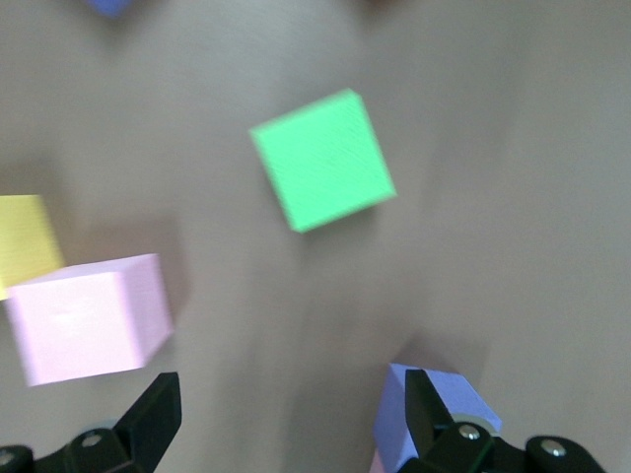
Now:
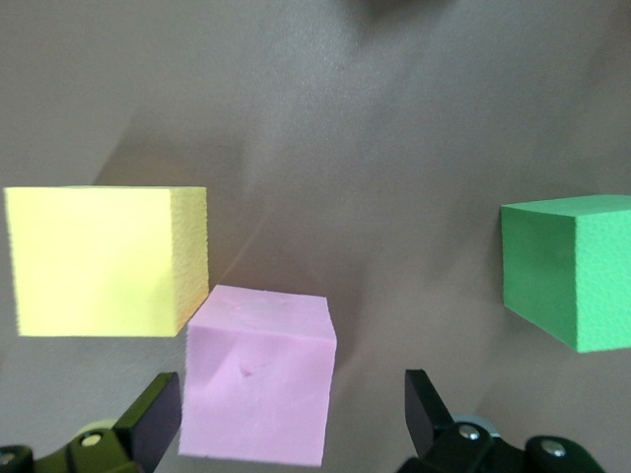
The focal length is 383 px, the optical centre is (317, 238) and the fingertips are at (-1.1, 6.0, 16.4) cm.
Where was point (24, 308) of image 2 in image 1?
out of view
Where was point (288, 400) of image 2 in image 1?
[95, 325]
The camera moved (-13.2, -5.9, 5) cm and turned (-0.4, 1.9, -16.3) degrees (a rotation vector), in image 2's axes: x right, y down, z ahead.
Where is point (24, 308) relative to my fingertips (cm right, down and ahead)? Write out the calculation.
In image 1: out of view, so can't triangulate
Depth ≈ 14.9 cm
Right of the camera ≈ -11.6 cm
Down from the camera ≈ 2.8 cm
From the fingertips = (right, down, depth) - fingertips = (-11.6, 2.8, 14.9) - (-1.1, 6.0, 16.4) = (-10.5, -3.2, -1.5) cm
Between the fingers? no
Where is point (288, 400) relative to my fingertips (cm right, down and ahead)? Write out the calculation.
In image 1: (95, 325)
Lens distortion: small
Corrected for the turn = (95, 325) rotated by (0.4, -1.9, 16.3) degrees = (62, 255)
Disparity in x = 62 - 288 = -226 px
Pixels from centre = 62 - 317 = -255 px
Depth = (focal length * move right - pixels from centre * move ahead) / disparity = (383 * (-13.2) - (-255) * 5) / (-226) = (-5055.6 - (-1275)) / (-226) = -3780.6 / (-226) = 16.7 cm
Right of the camera = (x - centre x) * depth / focal length = (288 - 317) * 16.7 / 383 = -1.3 cm
Down from the camera = (y - centre y) * depth / focal length = (400 - 238) * 16.7 / 383 = 7.1 cm
From the fingertips = (right, down, depth) - fingertips = (-1.3, 7.1, 16.7) - (-1.1, 6.0, 16.4) = (-0.2, 1.1, 0.3) cm
Between the fingers? maybe
